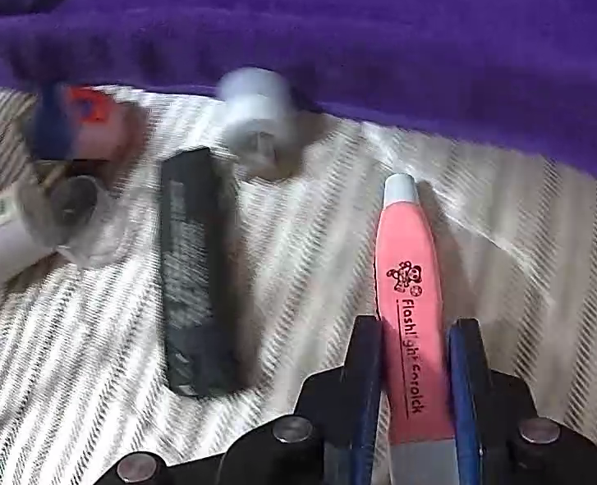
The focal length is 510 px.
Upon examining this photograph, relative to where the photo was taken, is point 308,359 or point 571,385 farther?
point 308,359

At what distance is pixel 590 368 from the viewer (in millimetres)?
113

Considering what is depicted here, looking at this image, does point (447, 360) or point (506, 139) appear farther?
point (506, 139)

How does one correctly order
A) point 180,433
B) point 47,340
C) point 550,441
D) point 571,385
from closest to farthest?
point 550,441 → point 571,385 → point 180,433 → point 47,340

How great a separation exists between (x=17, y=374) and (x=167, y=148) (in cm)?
9.9

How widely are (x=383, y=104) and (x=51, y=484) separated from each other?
6.34 inches

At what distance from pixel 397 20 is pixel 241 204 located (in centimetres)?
9.2

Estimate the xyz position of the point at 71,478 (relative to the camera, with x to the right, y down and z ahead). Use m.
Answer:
(-0.074, 0.072, 0.133)

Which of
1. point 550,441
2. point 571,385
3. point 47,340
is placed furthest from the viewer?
point 47,340

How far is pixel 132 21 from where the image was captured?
0.16 meters

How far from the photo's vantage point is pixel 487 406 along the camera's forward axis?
0.272 feet

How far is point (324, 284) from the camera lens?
143mm

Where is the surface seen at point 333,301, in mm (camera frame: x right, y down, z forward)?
(10, 16, 140)

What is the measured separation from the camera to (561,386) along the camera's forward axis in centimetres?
11.3

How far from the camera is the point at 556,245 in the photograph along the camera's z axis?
129 mm

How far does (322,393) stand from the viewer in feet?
0.31

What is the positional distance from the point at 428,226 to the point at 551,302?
0.04 metres

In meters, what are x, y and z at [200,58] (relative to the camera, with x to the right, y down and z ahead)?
(-0.036, -0.061, 0.163)

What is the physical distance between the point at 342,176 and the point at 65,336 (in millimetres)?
107

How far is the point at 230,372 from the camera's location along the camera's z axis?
0.13 meters

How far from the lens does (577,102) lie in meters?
0.12

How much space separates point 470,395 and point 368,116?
0.10m

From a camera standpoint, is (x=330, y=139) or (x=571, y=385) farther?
(x=330, y=139)
